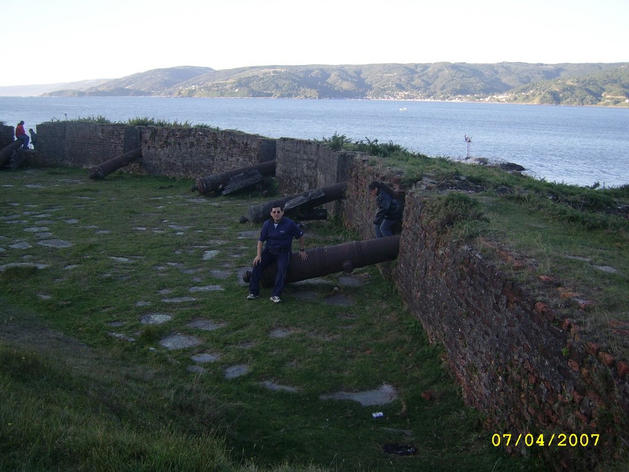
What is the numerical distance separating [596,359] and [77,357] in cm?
406

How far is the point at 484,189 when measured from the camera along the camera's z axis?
27.7 feet

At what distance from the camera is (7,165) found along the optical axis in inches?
703

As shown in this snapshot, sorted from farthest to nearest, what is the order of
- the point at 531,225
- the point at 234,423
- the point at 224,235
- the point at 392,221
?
the point at 224,235, the point at 392,221, the point at 531,225, the point at 234,423

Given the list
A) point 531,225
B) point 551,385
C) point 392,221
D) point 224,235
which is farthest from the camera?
point 224,235

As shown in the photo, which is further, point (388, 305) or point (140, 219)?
point (140, 219)

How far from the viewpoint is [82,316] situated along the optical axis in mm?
6691

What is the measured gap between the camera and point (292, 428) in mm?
4605

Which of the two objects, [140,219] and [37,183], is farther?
[37,183]

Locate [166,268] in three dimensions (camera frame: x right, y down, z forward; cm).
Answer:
(-216, 47, 858)

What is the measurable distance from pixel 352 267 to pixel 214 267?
7.38ft

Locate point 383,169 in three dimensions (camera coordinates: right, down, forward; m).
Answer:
(1.10, -1.06, 9.40)

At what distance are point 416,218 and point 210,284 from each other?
2940mm

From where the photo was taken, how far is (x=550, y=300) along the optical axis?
3.85 meters

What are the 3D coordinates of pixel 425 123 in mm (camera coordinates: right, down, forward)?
(15018, -15184, 79188)

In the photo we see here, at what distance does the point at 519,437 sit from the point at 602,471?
3.06 feet

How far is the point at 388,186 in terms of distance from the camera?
852 cm

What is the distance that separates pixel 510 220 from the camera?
635 centimetres

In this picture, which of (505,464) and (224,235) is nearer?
(505,464)

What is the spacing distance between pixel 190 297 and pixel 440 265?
3296 millimetres

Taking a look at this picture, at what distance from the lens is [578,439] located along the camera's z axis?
3.28 m

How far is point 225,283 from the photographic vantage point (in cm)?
804

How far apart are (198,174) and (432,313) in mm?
11988
